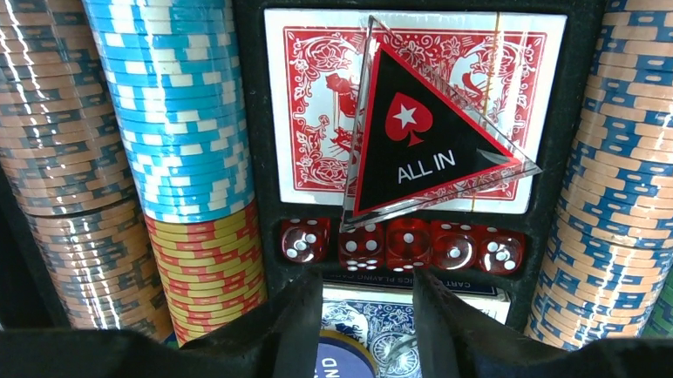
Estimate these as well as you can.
**Is the blue deck located at (388, 318) within a radius of 0.4 inches around the gripper fingertips? Return JSON.**
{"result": false}

**From the camera, how far is the red deck located at (310, 78)? Use inches. A rough figure will do. Return JSON.**
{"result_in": 5}

